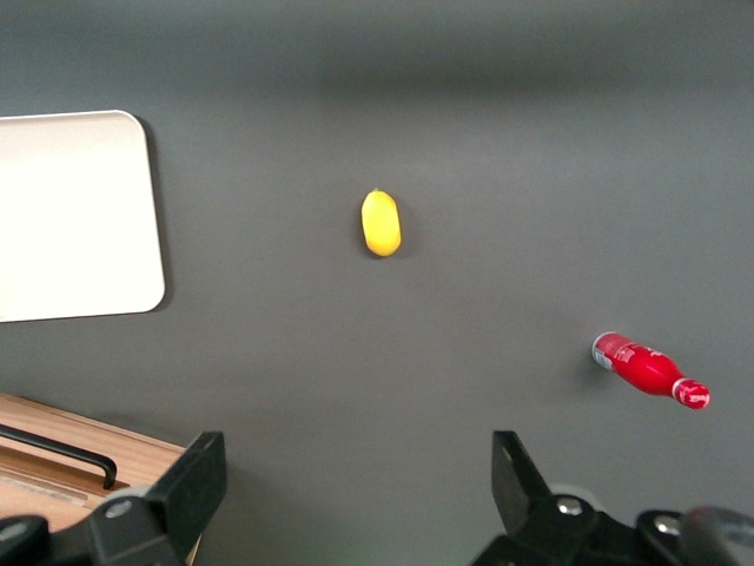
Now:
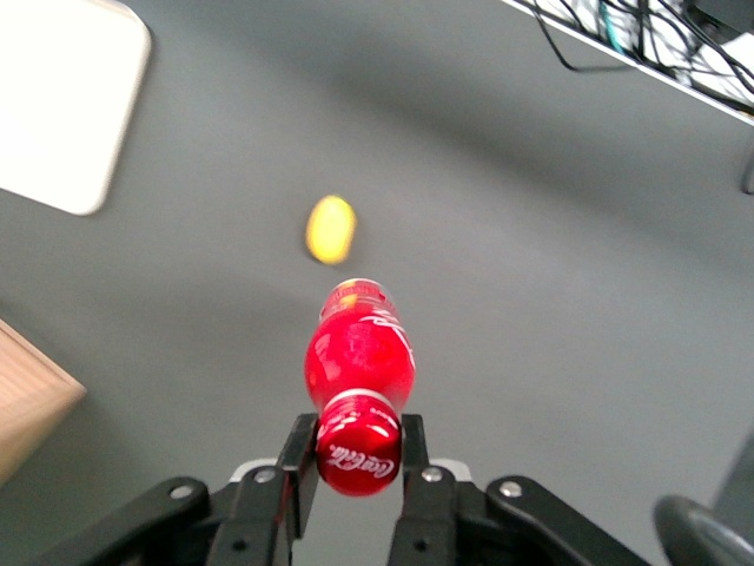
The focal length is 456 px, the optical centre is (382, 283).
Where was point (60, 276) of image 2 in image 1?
[161, 372]
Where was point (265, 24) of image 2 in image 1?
[237, 65]
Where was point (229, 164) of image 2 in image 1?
[261, 206]
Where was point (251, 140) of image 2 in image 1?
[271, 176]
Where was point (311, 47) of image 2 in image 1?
[287, 66]
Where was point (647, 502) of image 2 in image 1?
out of view
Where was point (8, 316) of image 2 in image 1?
[134, 426]
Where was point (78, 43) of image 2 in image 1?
[87, 161]
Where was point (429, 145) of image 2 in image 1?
[434, 104]
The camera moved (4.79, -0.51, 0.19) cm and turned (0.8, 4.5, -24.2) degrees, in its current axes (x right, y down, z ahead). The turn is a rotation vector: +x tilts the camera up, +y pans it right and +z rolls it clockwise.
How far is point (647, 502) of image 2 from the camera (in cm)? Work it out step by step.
Same point in image 1: out of view, so can't triangulate
Estimated depth ≈ 67.7 cm
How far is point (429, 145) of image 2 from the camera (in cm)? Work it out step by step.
Same point in image 1: (434, 104)
Lens distortion: small
Without the rotation = (434, 104) rotated by (-0.8, -4.5, 24.2) degrees = (465, 142)
Parallax in x = 465 - 429 = 36 px
Pixels from centre = 465 - 382 = 83 px
Depth = (focal length × move right - pixels from centre × move ahead) / parallax = (456 × 4.79 - 83 × 0.19) / 36 = (2184.24 - 15.77) / 36 = 2168.47 / 36 = 60.2 cm
